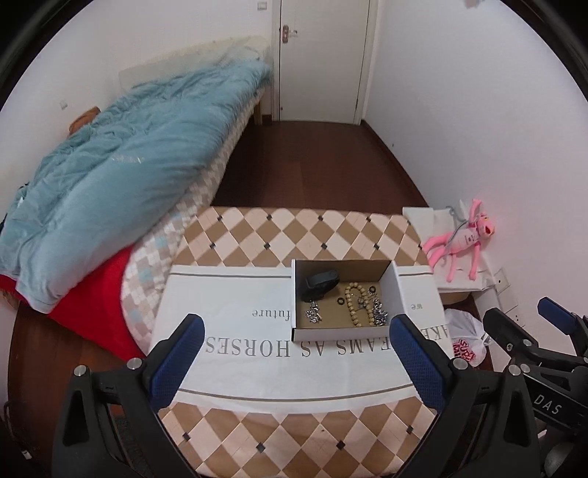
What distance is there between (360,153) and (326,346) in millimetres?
1687

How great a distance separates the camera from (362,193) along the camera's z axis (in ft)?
4.36

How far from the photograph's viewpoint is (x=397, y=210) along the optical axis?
125.6 centimetres

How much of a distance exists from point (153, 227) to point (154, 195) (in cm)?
8.0

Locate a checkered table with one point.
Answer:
(279, 235)

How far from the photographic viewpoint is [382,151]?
171.6 cm

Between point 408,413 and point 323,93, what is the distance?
2.38 metres

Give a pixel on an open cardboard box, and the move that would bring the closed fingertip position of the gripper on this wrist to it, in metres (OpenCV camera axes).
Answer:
(399, 291), offset (0.169, 0.032, 0.206)

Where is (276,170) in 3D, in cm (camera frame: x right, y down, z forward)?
(-12.8, -52.5, 143.4)

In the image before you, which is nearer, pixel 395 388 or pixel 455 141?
pixel 395 388

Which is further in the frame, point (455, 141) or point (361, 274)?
point (455, 141)

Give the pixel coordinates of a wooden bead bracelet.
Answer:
(354, 305)

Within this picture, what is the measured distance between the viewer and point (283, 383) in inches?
12.08

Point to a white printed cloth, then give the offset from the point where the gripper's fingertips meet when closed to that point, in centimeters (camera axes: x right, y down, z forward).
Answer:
[239, 353], offset (-9.1, 13.4, 20.2)

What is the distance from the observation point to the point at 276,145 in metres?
1.67

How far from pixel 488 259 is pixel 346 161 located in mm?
1202

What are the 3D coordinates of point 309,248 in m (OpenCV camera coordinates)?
(0.030, -0.003, 0.473)

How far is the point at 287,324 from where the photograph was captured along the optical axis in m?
0.37

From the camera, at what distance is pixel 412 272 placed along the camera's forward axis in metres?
0.44

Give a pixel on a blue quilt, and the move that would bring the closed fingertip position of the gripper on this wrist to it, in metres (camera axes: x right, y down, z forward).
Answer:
(110, 173), offset (-0.402, -0.201, 0.217)

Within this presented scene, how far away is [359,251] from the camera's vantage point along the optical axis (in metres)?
0.47

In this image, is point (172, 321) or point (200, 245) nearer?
point (172, 321)
